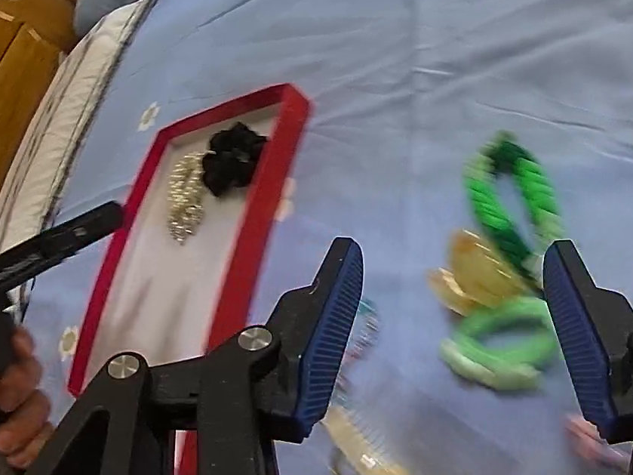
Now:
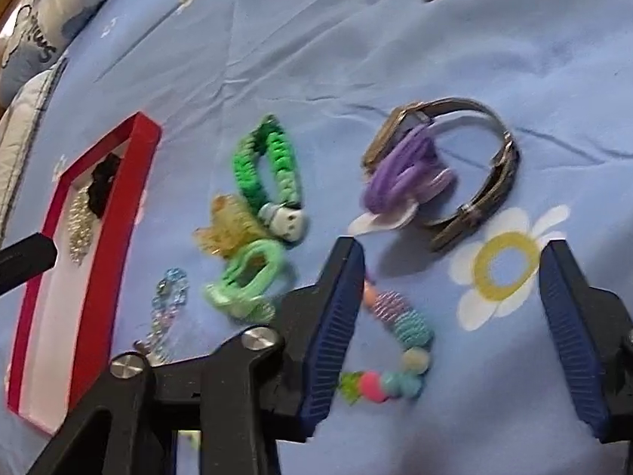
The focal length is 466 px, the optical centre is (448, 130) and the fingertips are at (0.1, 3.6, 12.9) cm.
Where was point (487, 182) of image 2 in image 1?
out of view
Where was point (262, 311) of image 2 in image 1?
[533, 384]
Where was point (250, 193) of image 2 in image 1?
[502, 235]
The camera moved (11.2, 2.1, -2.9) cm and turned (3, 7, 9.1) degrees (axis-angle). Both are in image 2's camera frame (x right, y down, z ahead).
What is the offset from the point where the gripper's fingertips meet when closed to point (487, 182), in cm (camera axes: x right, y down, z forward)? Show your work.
In image 1: out of view, so can't triangulate
Depth by eye ~ 17.3 cm
Right of the camera = (x - centre x) * depth / focal length = (487 - 448) * 17.3 / 466 = 1.4 cm
Down from the camera = (y - centre y) * depth / focal length = (182 - 130) * 17.3 / 466 = 1.9 cm
From the fingertips = (right, down, depth) - fingertips = (1.4, 1.9, 17.3) - (0.1, 3.6, 12.9) = (1.3, -1.7, 4.4) cm
Between the fingers? no
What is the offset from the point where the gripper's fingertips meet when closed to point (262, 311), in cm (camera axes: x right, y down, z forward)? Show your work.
In image 1: (533, 384)
Lens distortion: too large to triangulate
Depth by eye ~ 19.0 cm
Right of the camera ~ -8.5 cm
Down from the camera ~ 8.3 cm
From the fingertips = (right, down, depth) - fingertips = (-8.5, 8.3, 19.0) - (0.1, 3.6, 12.9) = (-8.6, 4.7, 6.1) cm
Between the fingers? no
